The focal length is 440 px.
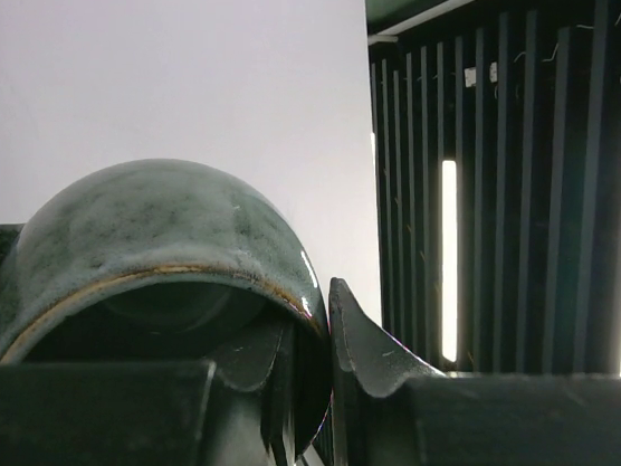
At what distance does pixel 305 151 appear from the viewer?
871 mm

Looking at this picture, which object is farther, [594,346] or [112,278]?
[594,346]

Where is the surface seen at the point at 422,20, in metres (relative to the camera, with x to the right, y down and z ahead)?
(0.593, -1.123, 2.283)

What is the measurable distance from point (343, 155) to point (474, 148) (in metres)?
1.566

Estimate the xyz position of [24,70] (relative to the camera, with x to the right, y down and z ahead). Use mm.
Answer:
(-458, -259, 688)

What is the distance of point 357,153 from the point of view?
91.1 centimetres

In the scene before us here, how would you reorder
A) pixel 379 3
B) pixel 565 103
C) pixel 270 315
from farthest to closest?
pixel 379 3 → pixel 565 103 → pixel 270 315

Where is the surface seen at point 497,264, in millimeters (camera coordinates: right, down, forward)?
(909, 152, 2113)

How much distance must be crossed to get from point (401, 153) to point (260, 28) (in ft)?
7.007

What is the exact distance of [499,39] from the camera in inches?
78.02

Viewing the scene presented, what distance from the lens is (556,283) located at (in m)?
1.840

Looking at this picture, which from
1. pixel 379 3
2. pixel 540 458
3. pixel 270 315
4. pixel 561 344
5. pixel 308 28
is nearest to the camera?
pixel 540 458

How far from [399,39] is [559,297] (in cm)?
175.2

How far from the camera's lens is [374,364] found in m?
0.076

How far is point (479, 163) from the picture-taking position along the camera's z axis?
7.118ft

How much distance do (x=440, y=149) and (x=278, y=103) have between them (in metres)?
1.784

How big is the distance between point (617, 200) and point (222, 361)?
1935 millimetres

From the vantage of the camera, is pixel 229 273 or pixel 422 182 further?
pixel 422 182

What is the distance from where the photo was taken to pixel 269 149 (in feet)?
2.771

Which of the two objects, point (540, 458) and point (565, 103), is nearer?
point (540, 458)

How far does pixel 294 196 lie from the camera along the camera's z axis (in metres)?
0.877

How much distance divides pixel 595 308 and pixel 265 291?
1996mm

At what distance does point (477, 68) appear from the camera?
2.111 m
